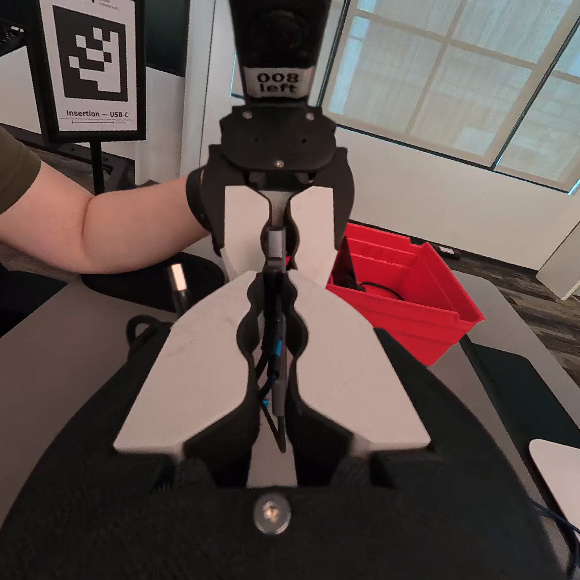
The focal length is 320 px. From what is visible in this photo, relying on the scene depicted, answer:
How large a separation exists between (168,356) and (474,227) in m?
3.393

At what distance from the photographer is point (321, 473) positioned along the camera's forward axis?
262mm

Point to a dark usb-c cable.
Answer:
(277, 344)

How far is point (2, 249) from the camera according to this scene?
1.465 metres

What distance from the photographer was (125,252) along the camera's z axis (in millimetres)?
353

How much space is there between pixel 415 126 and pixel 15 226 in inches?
115.65

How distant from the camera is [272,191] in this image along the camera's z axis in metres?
0.208

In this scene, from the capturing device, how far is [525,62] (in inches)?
93.64

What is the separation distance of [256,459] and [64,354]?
0.734 ft

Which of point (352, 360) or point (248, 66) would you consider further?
point (248, 66)

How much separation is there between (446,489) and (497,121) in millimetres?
3292

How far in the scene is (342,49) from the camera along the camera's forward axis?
237.9 centimetres

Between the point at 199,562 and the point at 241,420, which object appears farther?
the point at 241,420

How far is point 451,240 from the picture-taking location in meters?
3.028

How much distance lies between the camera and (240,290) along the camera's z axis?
11.2 cm

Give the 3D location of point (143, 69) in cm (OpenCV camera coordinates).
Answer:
(-36.2, -54.2, 76.5)

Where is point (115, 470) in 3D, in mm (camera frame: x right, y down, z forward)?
(-33, 34, 58)

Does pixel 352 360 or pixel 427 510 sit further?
pixel 352 360
